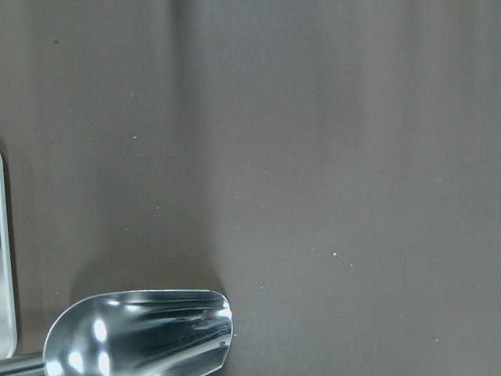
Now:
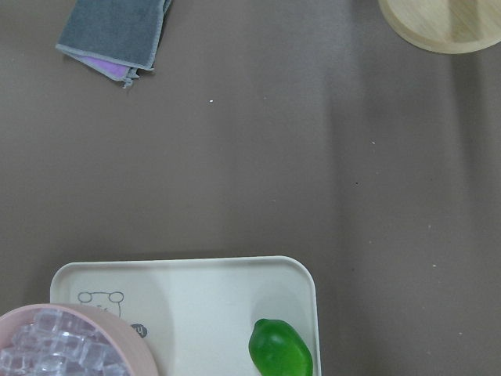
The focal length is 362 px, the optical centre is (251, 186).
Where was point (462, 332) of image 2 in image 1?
[159, 207]
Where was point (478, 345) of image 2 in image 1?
[174, 219]
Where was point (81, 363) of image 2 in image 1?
out of view
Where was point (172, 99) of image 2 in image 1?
out of view
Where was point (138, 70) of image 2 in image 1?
out of view
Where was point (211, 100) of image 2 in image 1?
out of view
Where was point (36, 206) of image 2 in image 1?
out of view
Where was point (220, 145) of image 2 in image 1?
out of view
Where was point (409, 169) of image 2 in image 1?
[113, 28]
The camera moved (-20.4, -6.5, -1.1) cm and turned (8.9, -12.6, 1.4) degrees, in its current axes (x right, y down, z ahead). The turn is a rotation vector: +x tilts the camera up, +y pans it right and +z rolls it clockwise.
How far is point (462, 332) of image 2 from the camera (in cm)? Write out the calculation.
Match in image 1: (159, 207)
Lens distortion: small
Without the rotation = (159, 207) rotated by (-8.9, 12.6, -1.4) degrees = (241, 264)
Disparity in x = 241 - 462 = -221 px
Pixels from centre = 241 - 251 = -10 px
Depth = (focal length · move right - pixels from centre · move ahead) / disparity = (362 · (-20.4) - (-10) · (-1.1)) / (-221) = (-7384.8 - 11) / (-221) = -7395.8 / (-221) = 33.5 cm
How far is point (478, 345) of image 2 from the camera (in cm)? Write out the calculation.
Match in image 1: (174, 219)
Lens distortion: small
Without the rotation = (174, 219) rotated by (-8.9, 12.6, -1.4) degrees = (255, 277)
Disparity in x = 255 - 478 = -223 px
Pixels from centre = 255 - 251 = 4 px
Depth = (focal length · move right - pixels from centre · move ahead) / disparity = (362 · (-20.4) - 4 · (-1.1)) / (-223) = (-7384.8 - (-4.4)) / (-223) = -7380.4 / (-223) = 33.1 cm
